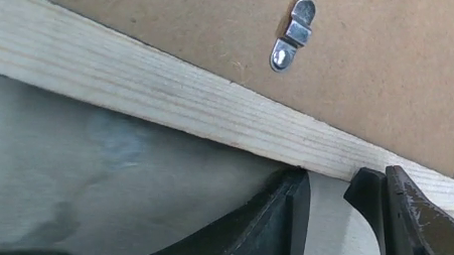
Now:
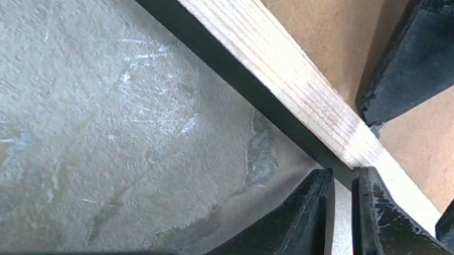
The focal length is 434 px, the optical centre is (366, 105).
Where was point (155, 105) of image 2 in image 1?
out of view
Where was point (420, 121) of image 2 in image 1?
[359, 38]
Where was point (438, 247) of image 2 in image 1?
on the gripper
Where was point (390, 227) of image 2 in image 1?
on the gripper
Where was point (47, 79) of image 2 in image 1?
out of view
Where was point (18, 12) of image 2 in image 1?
out of view
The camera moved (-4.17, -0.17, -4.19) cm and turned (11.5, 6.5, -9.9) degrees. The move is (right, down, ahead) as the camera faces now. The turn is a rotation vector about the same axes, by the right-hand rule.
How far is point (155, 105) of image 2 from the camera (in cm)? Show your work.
Same point in image 1: out of view, so can't triangulate
Depth ≈ 10.9 cm
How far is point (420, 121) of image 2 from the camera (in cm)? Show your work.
Same point in image 1: (359, 38)
Lens distortion: small
Without the rotation = (359, 38) rotated by (-11.5, -6.5, 9.9) degrees = (314, 121)
Disparity in x = 314 - 420 = -106 px
Pixels from centre = 314 - 366 = -52 px
Depth = (focal length * move right - pixels from centre * move ahead) / disparity = (434 * (-4.17) - (-52) * (-4.19)) / (-106) = (-1809.78 - 217.88) / (-106) = -2027.66 / (-106) = 19.1 cm
